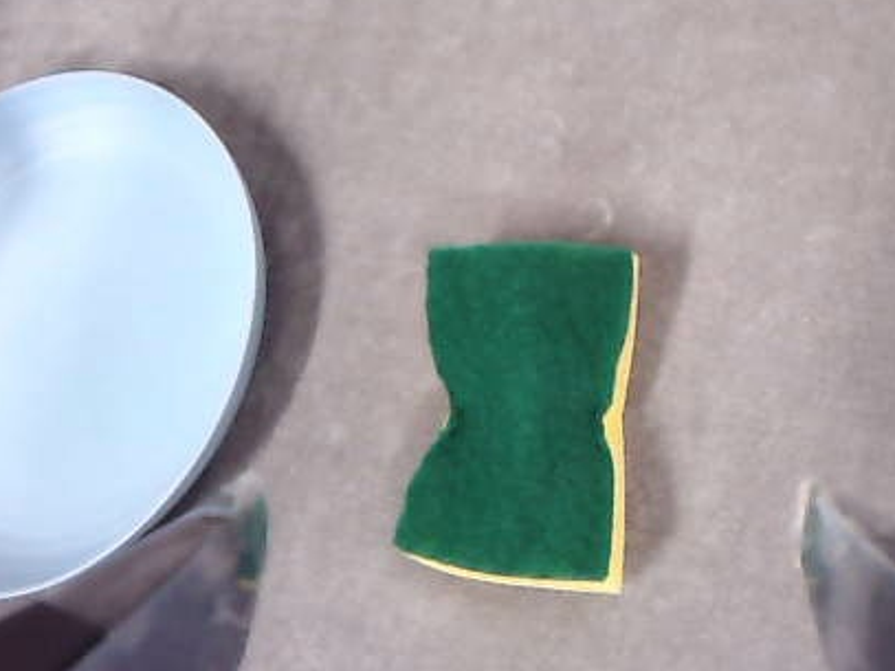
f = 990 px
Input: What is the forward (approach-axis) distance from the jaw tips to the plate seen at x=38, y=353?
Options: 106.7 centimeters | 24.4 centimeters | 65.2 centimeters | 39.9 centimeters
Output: 24.4 centimeters
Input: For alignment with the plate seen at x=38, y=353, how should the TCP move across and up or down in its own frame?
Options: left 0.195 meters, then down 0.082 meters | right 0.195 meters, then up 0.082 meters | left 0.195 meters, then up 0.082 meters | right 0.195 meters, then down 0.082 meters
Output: left 0.195 meters, then down 0.082 meters
